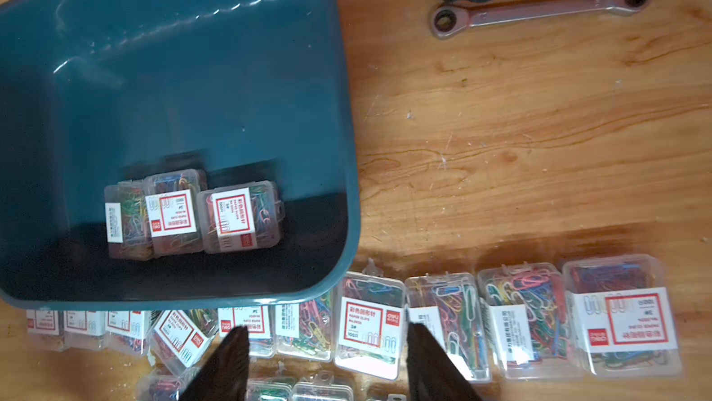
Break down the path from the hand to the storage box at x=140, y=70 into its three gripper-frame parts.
left: 0.196 m; up: 0.034 m; forward: 0.253 m
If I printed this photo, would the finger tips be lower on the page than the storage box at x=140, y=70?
yes
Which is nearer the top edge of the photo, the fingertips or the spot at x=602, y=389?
the fingertips
